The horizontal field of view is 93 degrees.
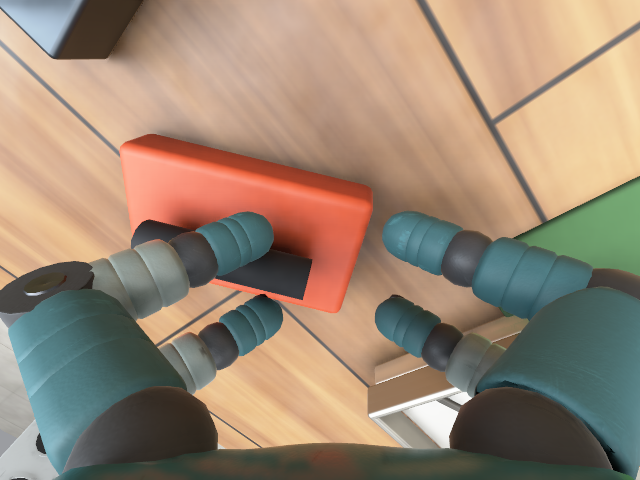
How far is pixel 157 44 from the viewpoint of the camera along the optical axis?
114mm

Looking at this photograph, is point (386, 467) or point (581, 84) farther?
point (581, 84)

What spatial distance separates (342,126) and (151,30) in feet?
0.256

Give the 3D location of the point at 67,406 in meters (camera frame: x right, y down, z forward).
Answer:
(-0.035, 0.023, 0.043)

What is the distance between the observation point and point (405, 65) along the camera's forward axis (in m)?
0.107

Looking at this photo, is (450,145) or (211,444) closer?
(211,444)

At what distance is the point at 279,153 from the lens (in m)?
0.129

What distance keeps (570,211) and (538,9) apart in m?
0.075

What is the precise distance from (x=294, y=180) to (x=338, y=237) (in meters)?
0.028

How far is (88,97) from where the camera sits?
0.128 meters

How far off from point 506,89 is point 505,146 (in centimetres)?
2.0

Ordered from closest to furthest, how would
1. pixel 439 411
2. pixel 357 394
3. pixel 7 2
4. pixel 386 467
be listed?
pixel 386 467, pixel 7 2, pixel 439 411, pixel 357 394

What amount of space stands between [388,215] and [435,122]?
42mm

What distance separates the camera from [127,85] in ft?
0.404

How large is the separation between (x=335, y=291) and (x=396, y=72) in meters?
0.089

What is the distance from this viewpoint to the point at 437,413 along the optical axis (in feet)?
0.599

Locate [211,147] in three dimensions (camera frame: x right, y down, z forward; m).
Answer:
(-0.047, -0.040, 0.132)

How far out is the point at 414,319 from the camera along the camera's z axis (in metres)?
0.107

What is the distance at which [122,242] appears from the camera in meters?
0.166

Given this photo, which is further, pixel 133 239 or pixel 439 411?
pixel 439 411

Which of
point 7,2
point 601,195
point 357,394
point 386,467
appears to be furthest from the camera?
point 357,394

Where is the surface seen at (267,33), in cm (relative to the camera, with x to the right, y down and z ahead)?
(-1.9, -7.3, 10.8)

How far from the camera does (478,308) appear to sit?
0.513ft
